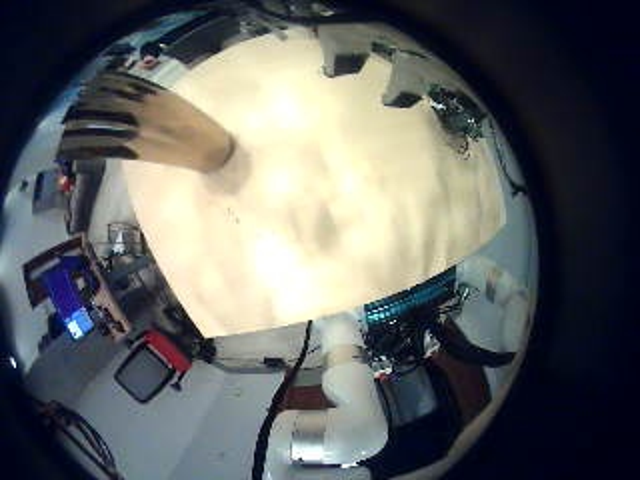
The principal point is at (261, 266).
Operator: Give the depth of pixel (185, 209) relative to the camera. Report lengths in m. Round it.
Robot: 0.31
Operator: Find the distance between pixel (385, 195) and the camera. Report lengths in m. Round it.
Robot: 0.21
Operator: which is nearer, pixel (193, 213) or pixel (259, 175)
Robot: pixel (259, 175)
Operator: Which is further into the scene, pixel (167, 277) or pixel (211, 149)?
Robot: pixel (167, 277)
